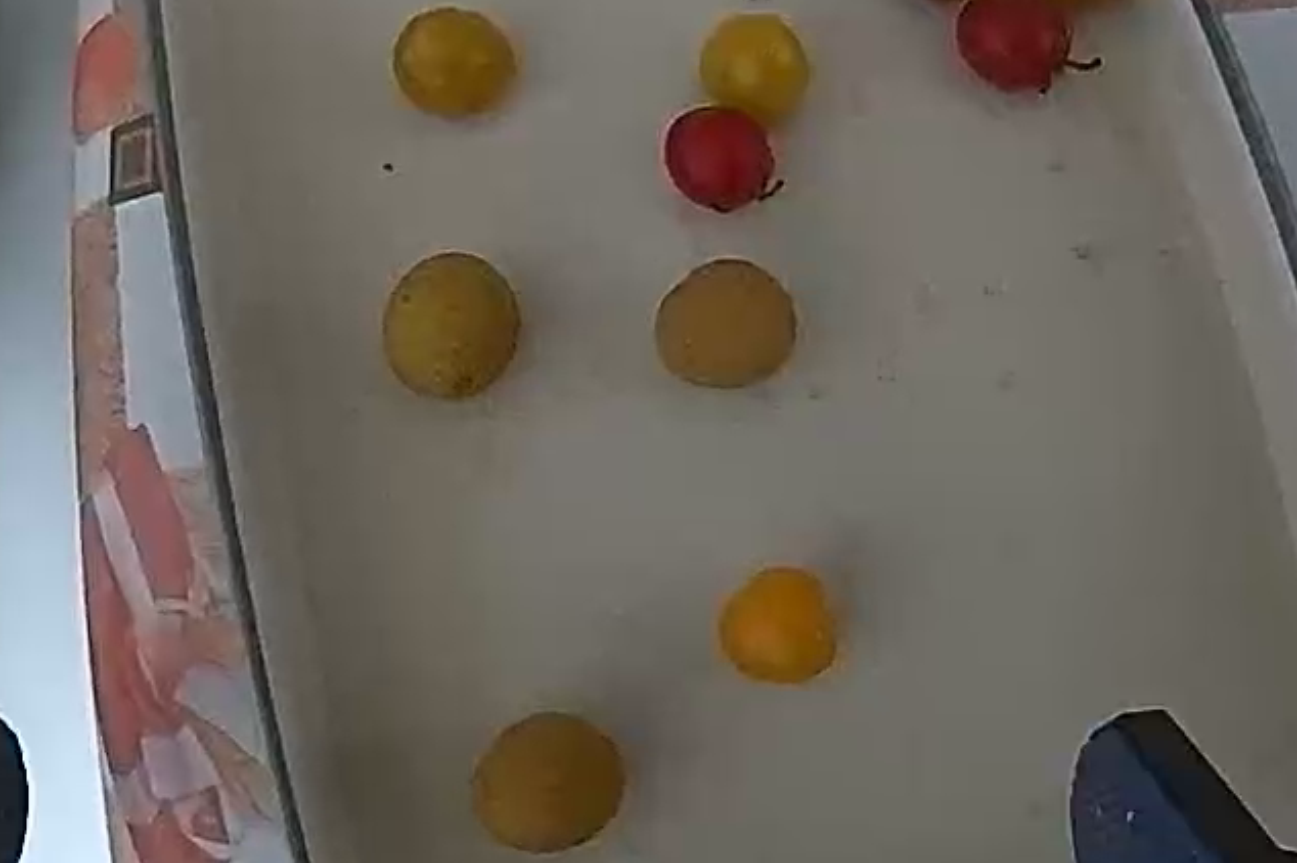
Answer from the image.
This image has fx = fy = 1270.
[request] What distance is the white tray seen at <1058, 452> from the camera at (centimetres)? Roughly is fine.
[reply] The distance between the lens and the white tray seen at <1058, 452> is 24cm.
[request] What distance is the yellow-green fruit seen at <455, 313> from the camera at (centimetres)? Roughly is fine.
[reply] The distance between the lens and the yellow-green fruit seen at <455, 313> is 23cm.
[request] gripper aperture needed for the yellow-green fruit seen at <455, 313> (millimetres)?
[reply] To grasp the yellow-green fruit seen at <455, 313>, the gripper must open about 26mm.
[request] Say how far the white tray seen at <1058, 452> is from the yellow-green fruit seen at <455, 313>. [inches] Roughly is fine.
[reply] Measured point to point, the white tray seen at <1058, 452> and the yellow-green fruit seen at <455, 313> are 5in apart.
